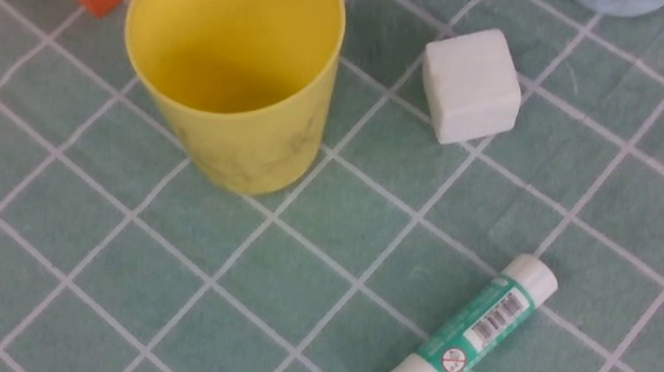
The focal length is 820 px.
Placing a thin print of this photo face down on a lightbox and looking down through the paper, which side would the white cube at pixel [468, 75] appear on: left or right? left
After a vertical flip of this frame, where would the white cube at pixel [468, 75] appear: right or left? right
